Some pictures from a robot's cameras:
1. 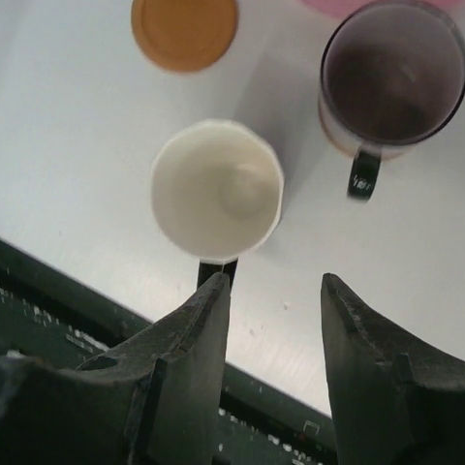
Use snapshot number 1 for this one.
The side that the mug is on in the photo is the right.
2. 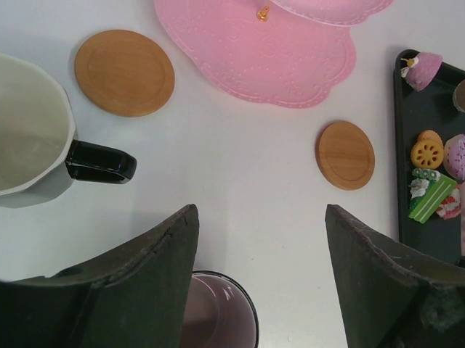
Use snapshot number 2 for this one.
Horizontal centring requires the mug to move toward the right.
